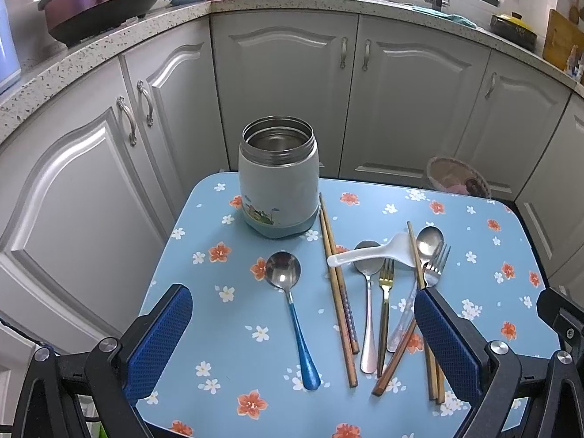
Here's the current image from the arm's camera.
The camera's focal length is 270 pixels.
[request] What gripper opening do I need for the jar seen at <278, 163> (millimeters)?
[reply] 93 mm.
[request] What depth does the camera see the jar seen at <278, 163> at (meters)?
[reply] 0.278 m.
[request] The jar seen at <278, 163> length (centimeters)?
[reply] 15.0 cm.
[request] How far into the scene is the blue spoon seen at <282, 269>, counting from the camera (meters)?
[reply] 0.304 m.
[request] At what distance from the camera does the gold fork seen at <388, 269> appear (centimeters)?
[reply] 32.1 cm.
